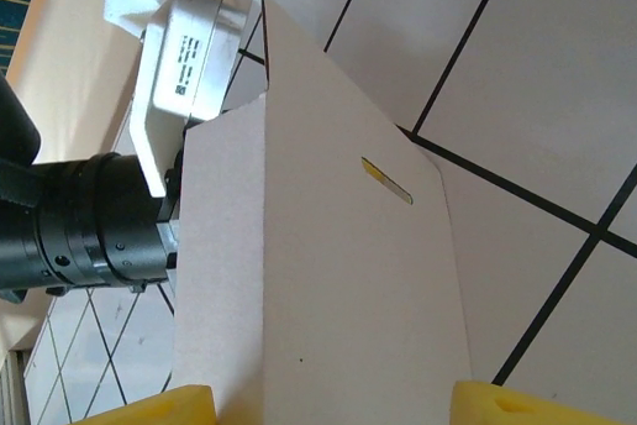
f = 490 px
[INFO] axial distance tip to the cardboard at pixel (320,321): 2.2 cm.
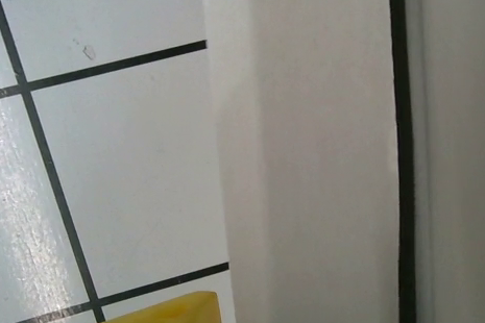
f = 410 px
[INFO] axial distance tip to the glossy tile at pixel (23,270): 7.1 cm.
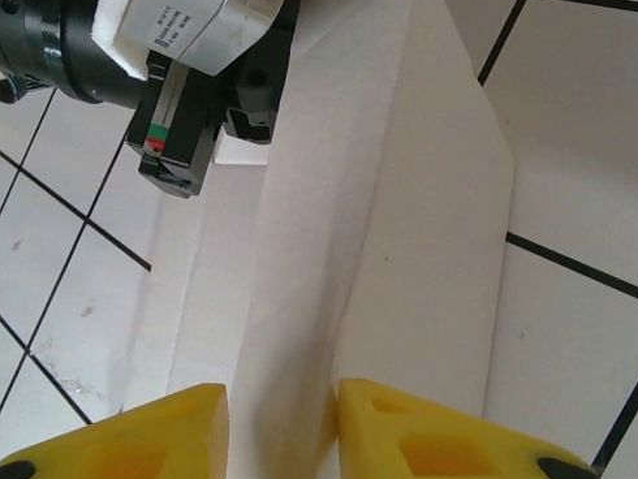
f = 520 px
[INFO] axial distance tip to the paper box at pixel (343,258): 1.8 cm.
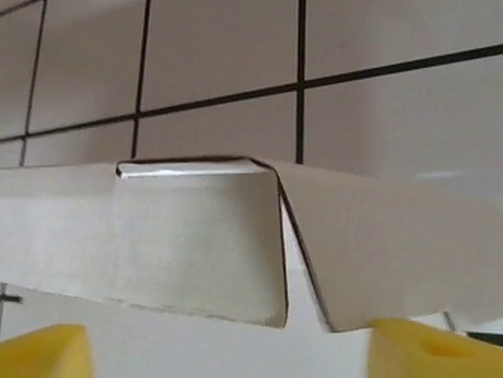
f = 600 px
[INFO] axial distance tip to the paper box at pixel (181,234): 2.2 cm.
